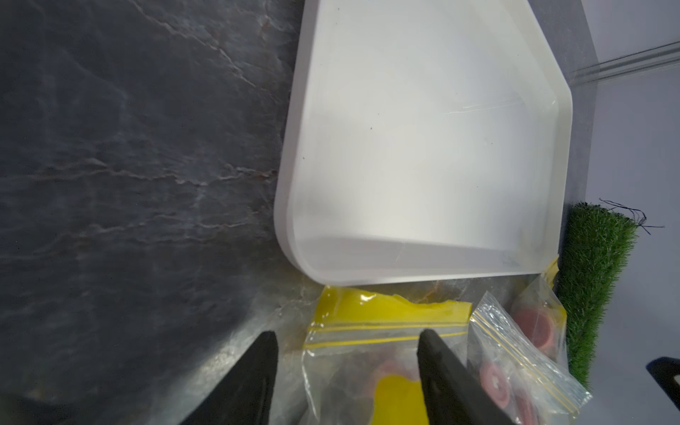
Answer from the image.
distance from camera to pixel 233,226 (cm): 9.9
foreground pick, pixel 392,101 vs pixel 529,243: pixel 392,101
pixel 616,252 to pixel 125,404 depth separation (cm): 32.4
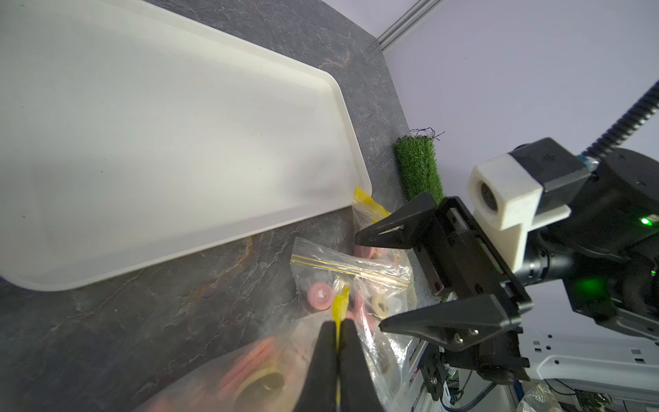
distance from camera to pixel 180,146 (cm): 22.2
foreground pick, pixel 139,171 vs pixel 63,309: pixel 63,309
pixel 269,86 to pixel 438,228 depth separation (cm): 12.8
